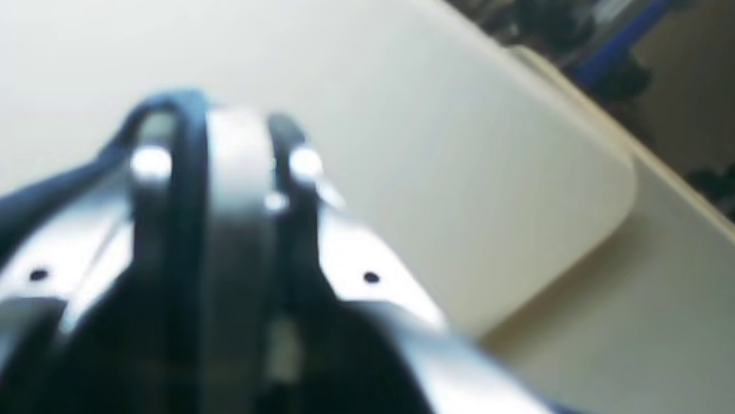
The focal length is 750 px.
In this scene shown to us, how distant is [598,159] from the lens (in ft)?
2.073

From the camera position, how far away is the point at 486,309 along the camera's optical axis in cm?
69.8

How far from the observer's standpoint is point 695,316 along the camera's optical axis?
0.784 metres

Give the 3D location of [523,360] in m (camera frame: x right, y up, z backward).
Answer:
(0.156, -0.162, -0.845)

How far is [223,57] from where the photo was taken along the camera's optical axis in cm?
47.7

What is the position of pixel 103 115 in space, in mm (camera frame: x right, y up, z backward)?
(-174, 60, -471)

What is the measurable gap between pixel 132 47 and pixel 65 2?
4.9 centimetres

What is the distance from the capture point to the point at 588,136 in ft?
2.018

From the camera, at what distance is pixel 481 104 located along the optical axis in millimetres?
565

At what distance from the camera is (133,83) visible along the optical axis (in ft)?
1.534

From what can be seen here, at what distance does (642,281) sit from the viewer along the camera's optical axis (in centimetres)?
81.0

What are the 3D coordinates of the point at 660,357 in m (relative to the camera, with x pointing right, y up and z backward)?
(0.269, -0.144, -0.791)

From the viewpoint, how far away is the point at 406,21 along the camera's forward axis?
1.659ft
